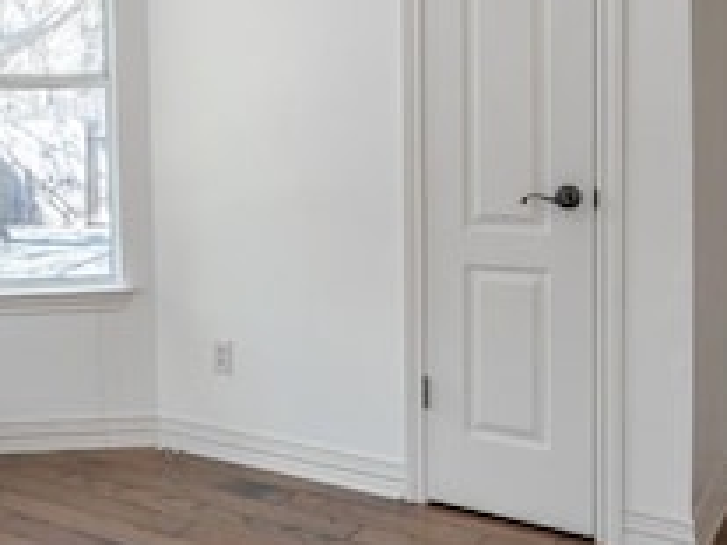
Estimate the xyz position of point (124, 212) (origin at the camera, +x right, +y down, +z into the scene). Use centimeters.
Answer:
(-89, -22, 352)

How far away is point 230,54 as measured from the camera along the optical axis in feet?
11.1

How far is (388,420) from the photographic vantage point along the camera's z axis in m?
3.34

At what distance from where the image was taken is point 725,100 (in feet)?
10.8

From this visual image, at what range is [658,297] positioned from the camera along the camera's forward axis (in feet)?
9.72

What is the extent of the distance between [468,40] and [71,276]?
64.2 inches

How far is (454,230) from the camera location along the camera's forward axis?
3.16 metres

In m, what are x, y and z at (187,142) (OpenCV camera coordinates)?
(-0.64, -0.47, 3.48)

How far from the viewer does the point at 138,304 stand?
11.8ft

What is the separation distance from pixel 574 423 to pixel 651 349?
0.30 metres

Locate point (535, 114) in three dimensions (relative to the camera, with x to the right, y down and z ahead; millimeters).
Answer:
(462, -468, 3021)

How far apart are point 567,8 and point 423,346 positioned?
1093mm

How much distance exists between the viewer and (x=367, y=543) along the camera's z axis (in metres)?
2.99

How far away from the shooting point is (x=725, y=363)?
3.43 meters

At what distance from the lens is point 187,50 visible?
11.2ft

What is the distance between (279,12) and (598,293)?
52.1 inches

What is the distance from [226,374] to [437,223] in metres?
0.96

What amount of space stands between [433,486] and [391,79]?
1286 millimetres
